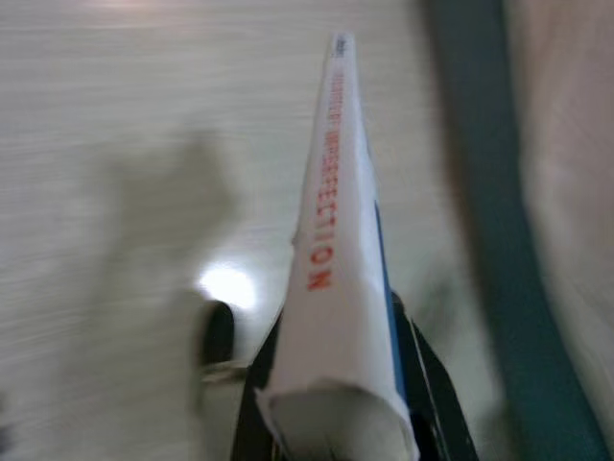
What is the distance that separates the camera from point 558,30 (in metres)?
0.505

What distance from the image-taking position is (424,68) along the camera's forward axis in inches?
32.62

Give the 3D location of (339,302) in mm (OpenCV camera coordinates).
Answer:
(5, 13, 72)

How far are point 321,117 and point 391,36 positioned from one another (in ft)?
2.573

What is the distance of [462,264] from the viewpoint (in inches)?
32.22

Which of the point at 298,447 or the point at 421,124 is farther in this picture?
the point at 421,124

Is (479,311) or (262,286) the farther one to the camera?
(479,311)

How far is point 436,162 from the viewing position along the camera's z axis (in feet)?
2.676

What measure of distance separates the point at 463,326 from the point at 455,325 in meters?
0.024

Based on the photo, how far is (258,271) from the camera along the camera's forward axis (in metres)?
0.627

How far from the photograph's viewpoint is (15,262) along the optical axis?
504 millimetres

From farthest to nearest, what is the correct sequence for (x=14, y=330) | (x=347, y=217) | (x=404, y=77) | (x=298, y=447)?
(x=404, y=77) → (x=14, y=330) → (x=347, y=217) → (x=298, y=447)

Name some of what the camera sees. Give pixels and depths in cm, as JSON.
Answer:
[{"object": "white paper carton", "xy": [338, 231], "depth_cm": 8.7}]

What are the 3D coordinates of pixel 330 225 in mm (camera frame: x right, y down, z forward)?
(5, -1, 89)

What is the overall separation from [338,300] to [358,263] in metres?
0.011

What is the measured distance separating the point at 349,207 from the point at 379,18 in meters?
0.842

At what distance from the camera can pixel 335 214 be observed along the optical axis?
0.092 metres

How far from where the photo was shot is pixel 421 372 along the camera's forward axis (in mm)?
75
